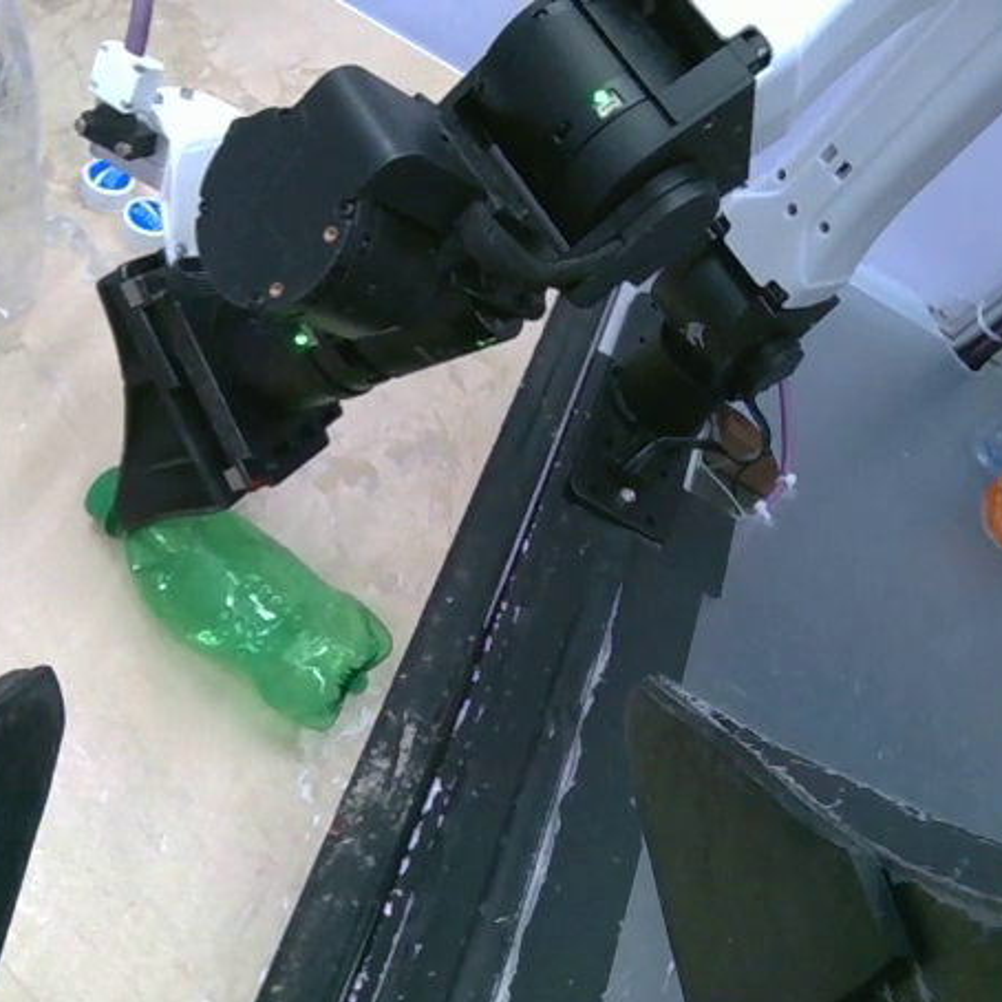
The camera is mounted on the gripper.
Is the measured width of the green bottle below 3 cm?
No.

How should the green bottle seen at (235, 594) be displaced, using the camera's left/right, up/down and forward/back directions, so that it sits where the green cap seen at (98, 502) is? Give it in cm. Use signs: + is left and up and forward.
7.2, 4.3, 3.3

